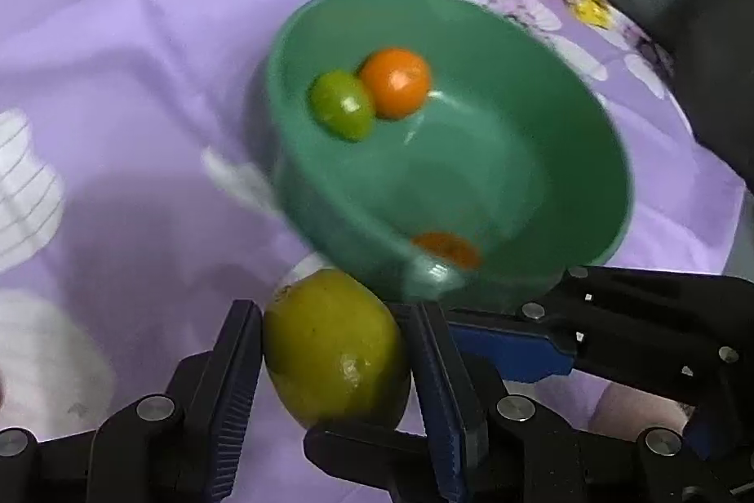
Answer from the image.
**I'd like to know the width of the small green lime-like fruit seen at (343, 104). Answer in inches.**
Best guess: 1.4 in.

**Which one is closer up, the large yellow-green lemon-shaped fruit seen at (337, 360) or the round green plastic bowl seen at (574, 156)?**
The nearer one is the large yellow-green lemon-shaped fruit.

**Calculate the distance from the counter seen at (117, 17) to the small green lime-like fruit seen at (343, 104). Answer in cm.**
About 16.6 cm, straight-line.

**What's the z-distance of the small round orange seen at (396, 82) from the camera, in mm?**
I'd estimate 305 mm.

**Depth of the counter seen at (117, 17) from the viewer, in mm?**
Maybe 301 mm.

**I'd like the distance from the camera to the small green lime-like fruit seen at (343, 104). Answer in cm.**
Around 29.4 cm.

